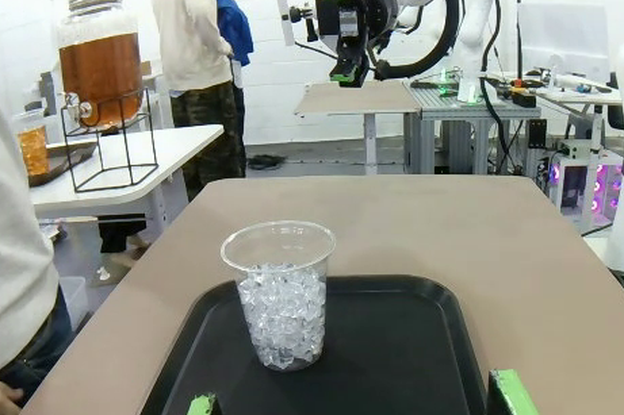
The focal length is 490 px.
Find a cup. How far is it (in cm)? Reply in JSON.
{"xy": [282, 310], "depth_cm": 37.7}
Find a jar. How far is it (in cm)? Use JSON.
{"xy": [100, 60], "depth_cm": 74.4}
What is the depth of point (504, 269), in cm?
56.0
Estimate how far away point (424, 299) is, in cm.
50.3
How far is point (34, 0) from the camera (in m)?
3.35
